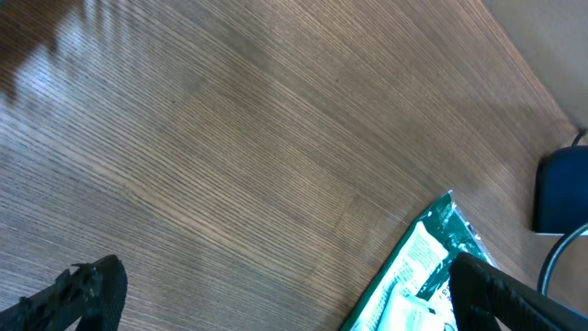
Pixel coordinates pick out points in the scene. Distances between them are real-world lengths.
spatial distance point (x=424, y=254) to point (x=115, y=317): 11.4in
spatial distance point (x=35, y=278) to point (x=88, y=122): 4.0in
spatial distance point (x=565, y=284) to point (x=206, y=176): 20.8in
sensor-to-point (x=206, y=86) distance: 8.8in
nearer of point (x=115, y=317) and point (x=424, y=254): point (x=115, y=317)
depth reading for point (x=565, y=284): 16.9in
